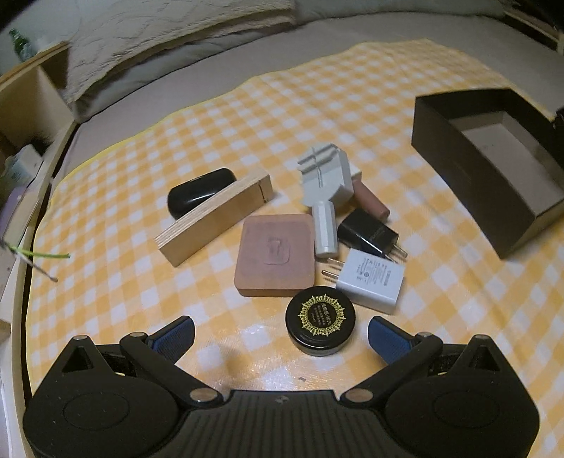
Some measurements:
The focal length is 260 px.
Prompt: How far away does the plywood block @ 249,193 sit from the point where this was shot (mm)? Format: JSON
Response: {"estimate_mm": 244}

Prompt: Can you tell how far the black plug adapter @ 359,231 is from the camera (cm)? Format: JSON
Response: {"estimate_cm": 20.9}

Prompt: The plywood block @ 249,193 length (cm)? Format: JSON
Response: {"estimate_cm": 12.4}

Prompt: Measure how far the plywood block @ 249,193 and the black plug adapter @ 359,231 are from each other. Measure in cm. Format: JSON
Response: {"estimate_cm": 10.7}

